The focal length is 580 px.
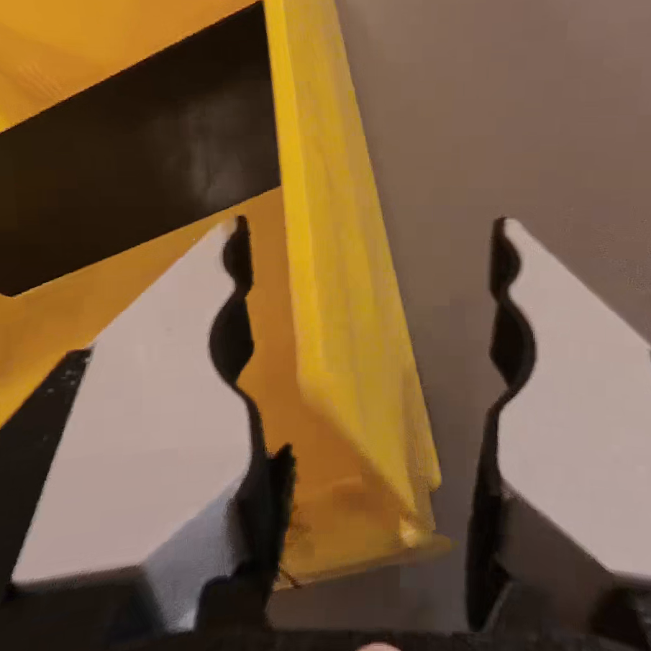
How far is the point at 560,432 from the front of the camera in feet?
0.25

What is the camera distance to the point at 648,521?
0.07 m

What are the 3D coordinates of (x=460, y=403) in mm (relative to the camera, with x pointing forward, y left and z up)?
(177, -43, -23)

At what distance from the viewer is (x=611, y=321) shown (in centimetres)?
9.4

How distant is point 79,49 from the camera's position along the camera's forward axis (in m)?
0.32

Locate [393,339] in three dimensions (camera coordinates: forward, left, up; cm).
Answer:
(15.6, -2.0, -0.3)

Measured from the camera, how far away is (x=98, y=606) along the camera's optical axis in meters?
0.06

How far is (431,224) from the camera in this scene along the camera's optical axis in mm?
204

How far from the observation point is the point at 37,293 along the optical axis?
0.912 feet

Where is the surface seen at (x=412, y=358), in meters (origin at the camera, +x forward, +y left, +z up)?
(0.182, -0.029, -0.009)

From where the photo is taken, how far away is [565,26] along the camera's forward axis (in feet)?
0.68

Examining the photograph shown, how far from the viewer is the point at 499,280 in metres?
0.12
